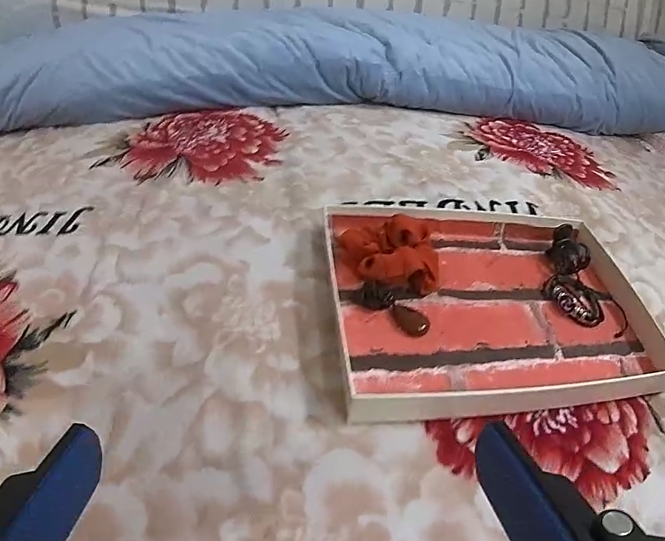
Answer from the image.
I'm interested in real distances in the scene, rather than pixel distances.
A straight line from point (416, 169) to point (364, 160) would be 7.5 centimetres long.
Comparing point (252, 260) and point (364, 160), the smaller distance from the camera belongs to point (252, 260).
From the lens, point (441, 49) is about 81.6 centimetres away.
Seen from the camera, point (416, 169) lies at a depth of 62.8 centimetres.
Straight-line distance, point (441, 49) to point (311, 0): 43.5 centimetres.
